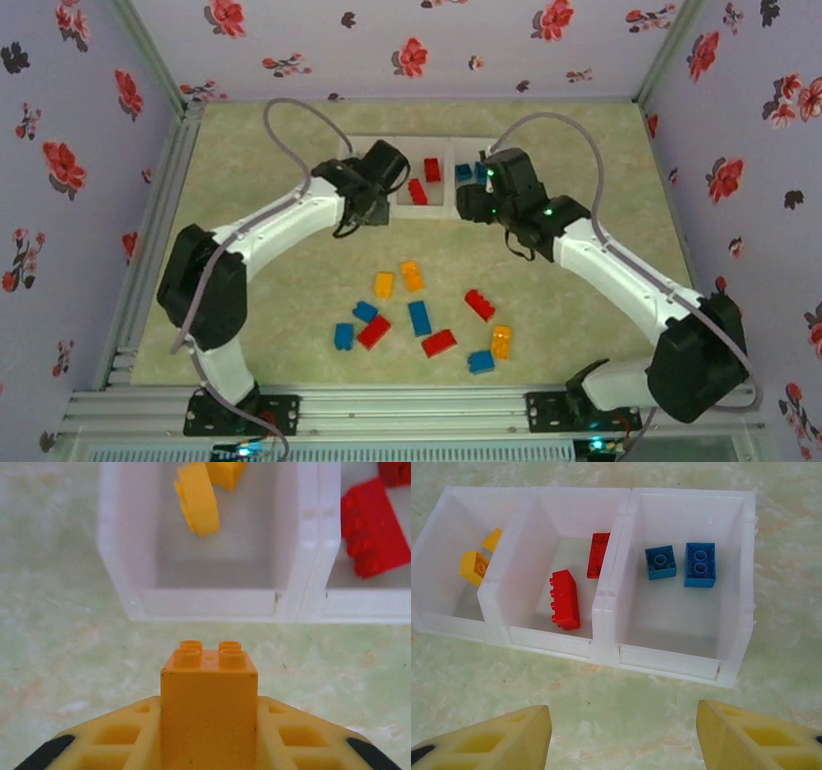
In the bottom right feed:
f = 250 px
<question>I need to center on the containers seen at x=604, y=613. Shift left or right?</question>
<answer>left</answer>
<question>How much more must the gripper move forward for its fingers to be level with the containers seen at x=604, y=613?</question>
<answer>13.1 centimetres</answer>
